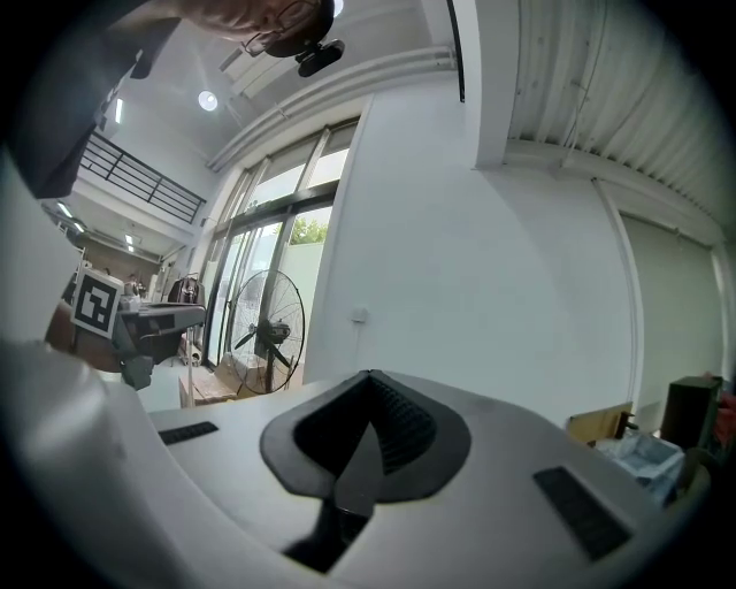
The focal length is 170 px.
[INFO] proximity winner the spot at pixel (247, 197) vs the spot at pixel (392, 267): spot at pixel (392, 267)
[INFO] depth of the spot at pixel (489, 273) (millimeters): 910
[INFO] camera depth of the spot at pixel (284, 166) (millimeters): 2740
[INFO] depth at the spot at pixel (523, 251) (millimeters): 857
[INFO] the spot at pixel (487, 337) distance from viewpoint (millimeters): 834
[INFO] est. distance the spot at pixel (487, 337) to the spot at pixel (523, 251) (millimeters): 578
